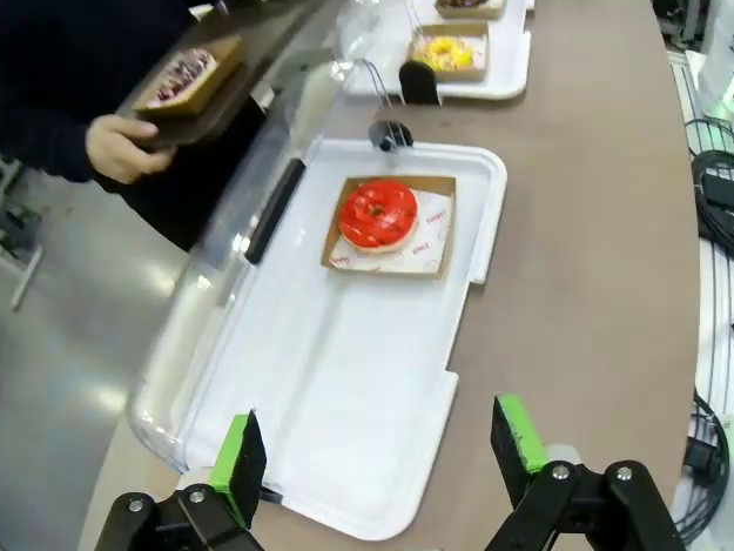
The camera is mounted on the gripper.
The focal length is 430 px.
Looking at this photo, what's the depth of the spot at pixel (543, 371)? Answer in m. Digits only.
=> 0.394
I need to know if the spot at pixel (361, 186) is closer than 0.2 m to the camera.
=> No.
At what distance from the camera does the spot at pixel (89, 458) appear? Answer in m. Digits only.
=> 1.542
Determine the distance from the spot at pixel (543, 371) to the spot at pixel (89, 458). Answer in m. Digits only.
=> 2.002
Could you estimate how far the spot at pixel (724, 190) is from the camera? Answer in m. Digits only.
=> 0.533
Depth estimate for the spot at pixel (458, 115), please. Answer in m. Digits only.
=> 0.575
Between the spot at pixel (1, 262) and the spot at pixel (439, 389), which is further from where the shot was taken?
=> spot at pixel (1, 262)
